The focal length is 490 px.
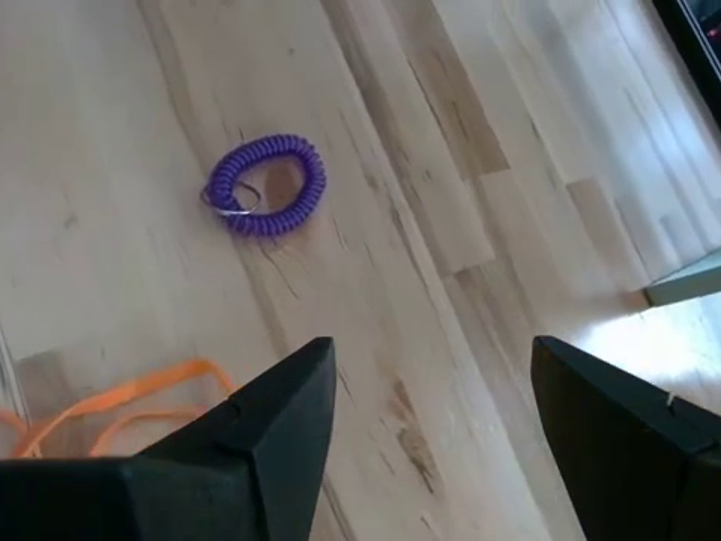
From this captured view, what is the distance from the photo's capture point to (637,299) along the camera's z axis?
1.038 ft

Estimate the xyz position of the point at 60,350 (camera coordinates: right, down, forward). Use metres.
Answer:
(-0.101, 0.027, 0.170)

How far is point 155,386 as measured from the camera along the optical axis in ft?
0.582

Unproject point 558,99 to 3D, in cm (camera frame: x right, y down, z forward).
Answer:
(14.7, -12.7, 34.7)

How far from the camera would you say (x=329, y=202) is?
0.771 ft

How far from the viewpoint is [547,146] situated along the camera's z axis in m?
0.325

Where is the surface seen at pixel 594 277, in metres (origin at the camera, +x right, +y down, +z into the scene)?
(0.152, 0.004, 0.304)

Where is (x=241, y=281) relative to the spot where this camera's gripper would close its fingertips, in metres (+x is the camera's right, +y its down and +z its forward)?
(-0.068, -0.014, 0.096)

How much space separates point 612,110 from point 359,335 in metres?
0.304

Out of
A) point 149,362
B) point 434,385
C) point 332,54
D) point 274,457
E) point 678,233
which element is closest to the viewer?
point 274,457

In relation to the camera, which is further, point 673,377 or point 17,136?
point 673,377

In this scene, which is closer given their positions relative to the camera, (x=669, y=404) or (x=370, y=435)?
(x=669, y=404)

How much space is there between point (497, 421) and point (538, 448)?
1.14 inches

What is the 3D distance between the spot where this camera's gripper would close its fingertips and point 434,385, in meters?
0.127

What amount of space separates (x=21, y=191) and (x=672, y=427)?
0.207m

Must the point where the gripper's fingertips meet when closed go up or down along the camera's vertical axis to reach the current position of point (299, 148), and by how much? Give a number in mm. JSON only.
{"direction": "up", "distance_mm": 75}

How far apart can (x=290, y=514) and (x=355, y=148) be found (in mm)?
204

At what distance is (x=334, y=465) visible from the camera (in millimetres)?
197

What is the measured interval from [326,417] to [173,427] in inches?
4.13

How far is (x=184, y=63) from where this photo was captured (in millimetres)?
224

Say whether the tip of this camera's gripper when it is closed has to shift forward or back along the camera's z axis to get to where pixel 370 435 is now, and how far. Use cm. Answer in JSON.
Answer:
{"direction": "forward", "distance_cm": 9.9}

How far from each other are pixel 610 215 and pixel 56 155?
1.069 feet

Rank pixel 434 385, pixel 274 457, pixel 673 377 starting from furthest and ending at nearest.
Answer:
pixel 673 377
pixel 434 385
pixel 274 457

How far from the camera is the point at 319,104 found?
9.85 inches

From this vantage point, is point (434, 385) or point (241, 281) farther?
point (434, 385)

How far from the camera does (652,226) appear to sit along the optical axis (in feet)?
1.155

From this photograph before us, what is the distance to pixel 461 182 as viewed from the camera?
27.7cm
